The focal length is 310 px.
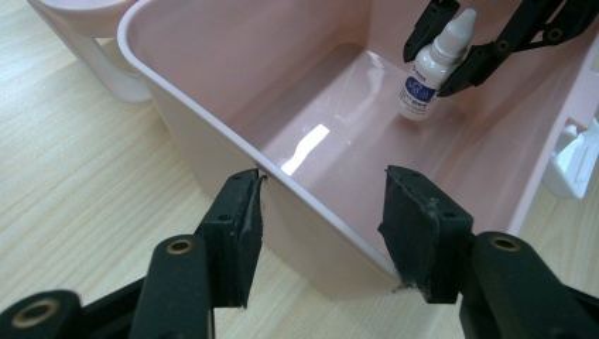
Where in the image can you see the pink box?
(211, 141)

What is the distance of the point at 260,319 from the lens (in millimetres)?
188

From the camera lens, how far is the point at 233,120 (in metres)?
0.231

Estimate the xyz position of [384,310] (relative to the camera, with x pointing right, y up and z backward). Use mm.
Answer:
(55, -91, -198)

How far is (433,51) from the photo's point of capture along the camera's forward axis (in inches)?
7.57

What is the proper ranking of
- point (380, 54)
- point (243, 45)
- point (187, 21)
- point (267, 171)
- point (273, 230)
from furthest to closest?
point (380, 54), point (243, 45), point (273, 230), point (187, 21), point (267, 171)

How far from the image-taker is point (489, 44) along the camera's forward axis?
17.6 centimetres

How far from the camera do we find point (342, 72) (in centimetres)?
28.4

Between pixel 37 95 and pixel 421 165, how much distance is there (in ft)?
1.035

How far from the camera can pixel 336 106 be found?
0.873 ft

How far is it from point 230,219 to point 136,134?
20.5 centimetres

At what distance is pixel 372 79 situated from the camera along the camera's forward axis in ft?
0.929

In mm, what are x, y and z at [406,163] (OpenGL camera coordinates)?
(86, 5, -248)

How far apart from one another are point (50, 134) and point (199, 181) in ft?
0.427

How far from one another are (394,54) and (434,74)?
3.89 inches

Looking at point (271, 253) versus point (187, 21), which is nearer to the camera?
point (187, 21)

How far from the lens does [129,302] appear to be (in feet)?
0.206

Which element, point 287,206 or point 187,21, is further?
point 187,21
